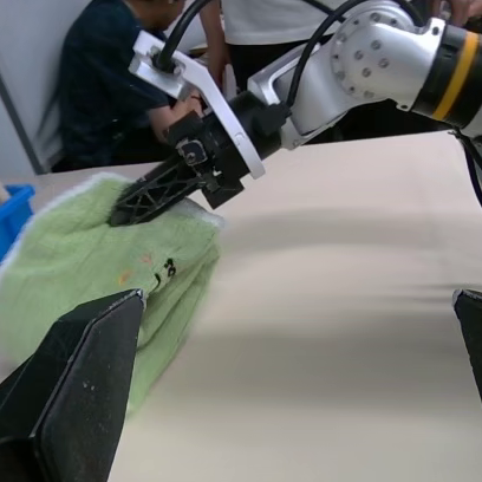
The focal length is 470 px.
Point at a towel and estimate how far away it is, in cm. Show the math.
Position in the image: (86, 274)
Opposite edges: (15, 242), (190, 323)
Size in pixels = √((190 - 15)² + (323 - 242)²) = 193 px
True size ≈ 13.8 cm
Depth = focal length · true size / size in pixels = 470 · 13.8 / 193 = 33.6 cm
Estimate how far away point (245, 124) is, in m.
0.316
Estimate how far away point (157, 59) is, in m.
0.293
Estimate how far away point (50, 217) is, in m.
0.320
